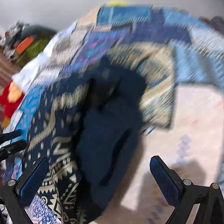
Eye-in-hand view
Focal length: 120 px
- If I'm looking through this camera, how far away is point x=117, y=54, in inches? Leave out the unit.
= 9.7
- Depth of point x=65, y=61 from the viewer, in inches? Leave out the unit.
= 16.7
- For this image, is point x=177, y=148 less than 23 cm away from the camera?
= Yep
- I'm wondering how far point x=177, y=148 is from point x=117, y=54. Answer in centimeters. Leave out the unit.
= 21.8
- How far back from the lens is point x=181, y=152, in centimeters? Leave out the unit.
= 13.4
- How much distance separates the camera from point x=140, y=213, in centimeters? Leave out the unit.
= 11.1
